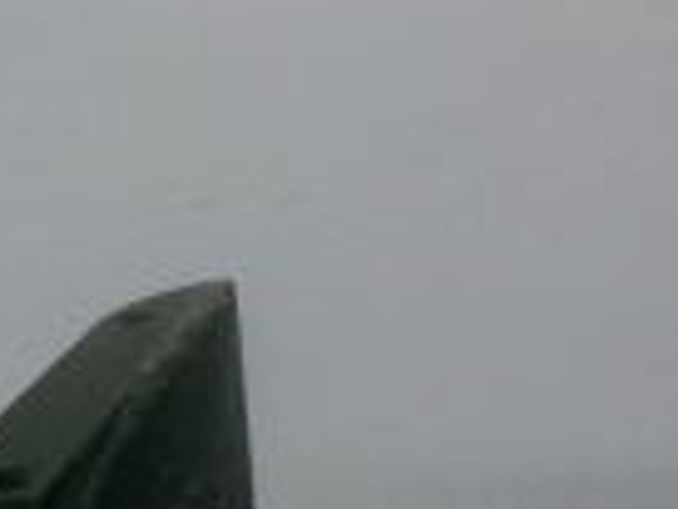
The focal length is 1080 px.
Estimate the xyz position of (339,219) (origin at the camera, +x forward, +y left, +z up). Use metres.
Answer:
(0.229, -0.001, 0.007)

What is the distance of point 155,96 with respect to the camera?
0.933 feet

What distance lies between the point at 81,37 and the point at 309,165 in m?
0.102

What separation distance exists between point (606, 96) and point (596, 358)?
3.32 inches

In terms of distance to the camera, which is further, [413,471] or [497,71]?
[497,71]

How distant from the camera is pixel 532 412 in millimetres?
177

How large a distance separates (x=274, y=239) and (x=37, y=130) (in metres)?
0.083

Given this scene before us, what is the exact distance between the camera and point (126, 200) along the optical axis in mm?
250

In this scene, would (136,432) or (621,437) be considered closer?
(136,432)

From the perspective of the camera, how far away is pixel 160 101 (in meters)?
0.281

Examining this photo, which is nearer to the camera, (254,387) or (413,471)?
(413,471)

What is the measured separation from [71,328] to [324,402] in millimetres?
58

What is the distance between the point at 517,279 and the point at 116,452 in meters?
0.135

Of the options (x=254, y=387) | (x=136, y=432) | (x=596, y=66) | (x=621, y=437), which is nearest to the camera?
(x=136, y=432)

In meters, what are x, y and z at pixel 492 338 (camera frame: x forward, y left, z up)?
(0.193, -0.028, -0.015)

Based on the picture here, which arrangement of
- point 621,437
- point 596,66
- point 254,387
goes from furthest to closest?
point 596,66, point 254,387, point 621,437

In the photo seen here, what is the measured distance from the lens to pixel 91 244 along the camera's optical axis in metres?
0.240

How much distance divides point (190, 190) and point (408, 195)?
50 millimetres

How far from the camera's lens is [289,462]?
0.593 ft

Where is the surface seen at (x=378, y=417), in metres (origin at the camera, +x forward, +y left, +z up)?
(0.184, -0.007, -0.028)

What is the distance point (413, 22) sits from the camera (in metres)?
0.290

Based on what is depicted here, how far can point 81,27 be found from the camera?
32.2 cm

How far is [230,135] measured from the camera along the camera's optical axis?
263mm
